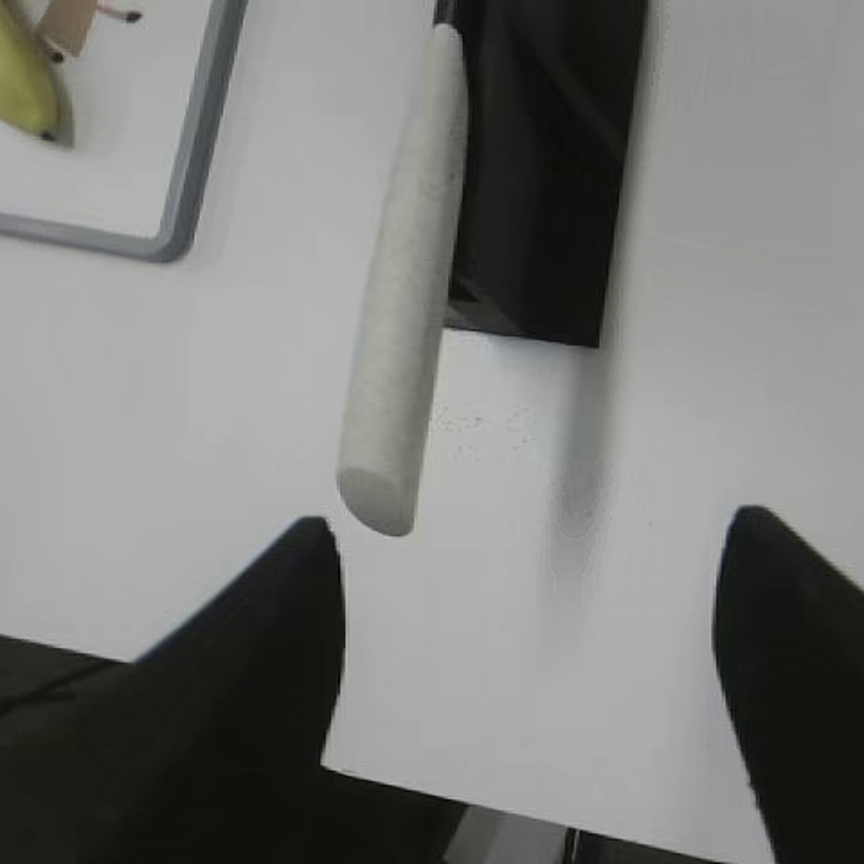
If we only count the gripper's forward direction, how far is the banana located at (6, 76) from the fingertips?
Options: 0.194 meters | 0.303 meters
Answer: 0.303 meters
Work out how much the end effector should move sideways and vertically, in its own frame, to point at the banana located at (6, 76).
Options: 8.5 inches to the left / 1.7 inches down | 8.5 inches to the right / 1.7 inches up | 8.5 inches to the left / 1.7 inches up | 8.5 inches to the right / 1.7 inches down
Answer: 8.5 inches to the left / 1.7 inches up
